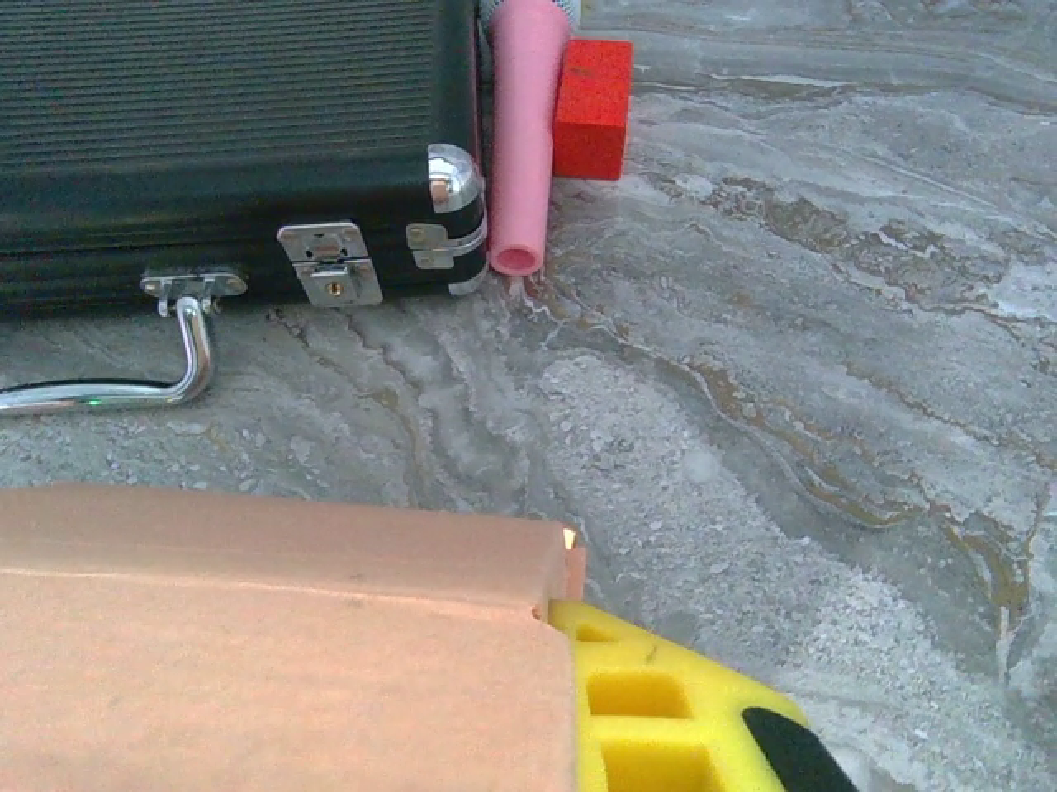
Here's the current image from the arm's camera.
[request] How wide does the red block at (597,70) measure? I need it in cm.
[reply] 2.9 centimeters
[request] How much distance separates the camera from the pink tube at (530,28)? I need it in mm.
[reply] 285 millimeters
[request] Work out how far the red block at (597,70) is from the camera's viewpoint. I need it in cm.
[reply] 28.0 centimeters
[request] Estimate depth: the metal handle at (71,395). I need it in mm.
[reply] 227 millimeters
